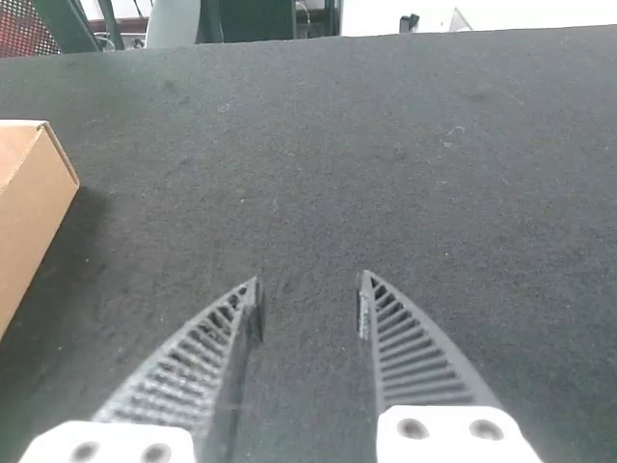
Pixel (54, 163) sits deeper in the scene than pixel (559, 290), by 3.7cm.
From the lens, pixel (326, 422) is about 18.7cm away.
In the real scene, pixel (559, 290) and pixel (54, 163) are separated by 29.6cm, point to point.
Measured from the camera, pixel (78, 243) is 26.0cm away.
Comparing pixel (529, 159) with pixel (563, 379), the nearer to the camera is pixel (563, 379).
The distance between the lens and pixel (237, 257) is 24.9cm.
